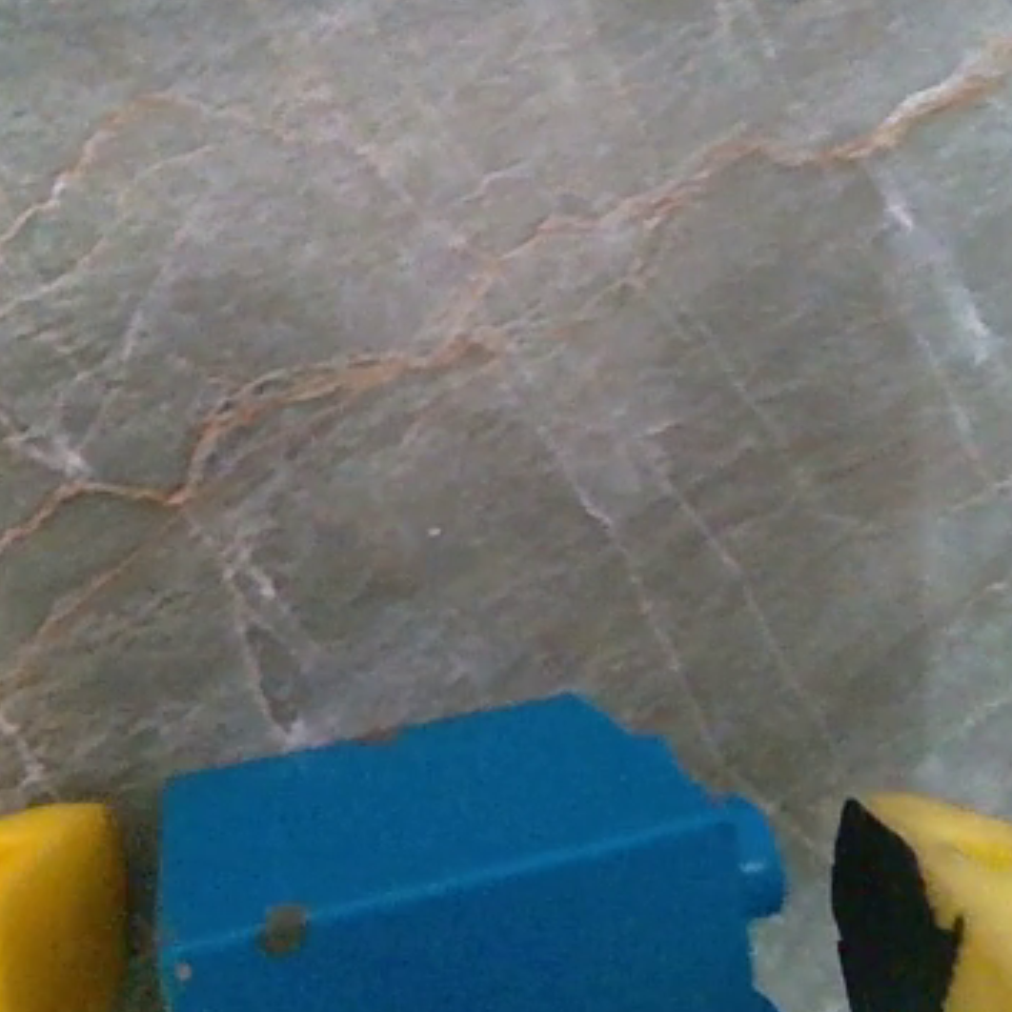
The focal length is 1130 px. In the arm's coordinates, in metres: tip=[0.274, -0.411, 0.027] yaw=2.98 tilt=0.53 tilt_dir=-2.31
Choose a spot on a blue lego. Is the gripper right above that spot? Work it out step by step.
Blue lego: pixel (458, 910)
Where the gripper would land: (471, 856)
Gap right in the image ≈ -0.007 m
Gap up in the image ≈ 0.005 m (measured parallel to the ground, though from here the point appears below the landing spot)
Image right, in the arm's axes = (cos(yaw), sin(yaw)) = (cos(2.98), sin(2.98)) = (-0.987, 0.161)
Image up, in the arm's axes = (-sin(yaw), cos(yaw)) = (-0.161, -0.987)
Move = gap right · image right + gap up · image up = -0.007 · (-0.987, 0.161) + 0.005 · (-0.161, -0.987) = (0.006, -0.006) m
Target = tip + move = (0.274, -0.411) + (0.006, -0.006) = (0.280, -0.417) m
Length of the move = √(0.006² + (-0.006)²) = 0.008 m
Lined up (within 0.02 m)? 0.008 < 0.02, so yes
